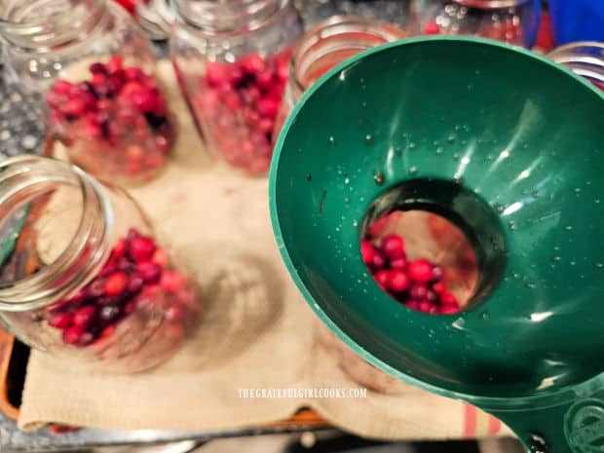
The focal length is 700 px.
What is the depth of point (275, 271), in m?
0.518
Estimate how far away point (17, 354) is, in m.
0.488
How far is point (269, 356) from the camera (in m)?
0.491
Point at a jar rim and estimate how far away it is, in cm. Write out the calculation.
Pixel: (336, 31)
Endpoints: (289, 62), (393, 23)
Size in the image = √((393 - 289)² + (62 - 23)²) = 111 px
Actual size ≈ 7.8 cm
Depth = focal length × actual size / size in the image = 700 × 7.8 / 111 = 49.2 cm
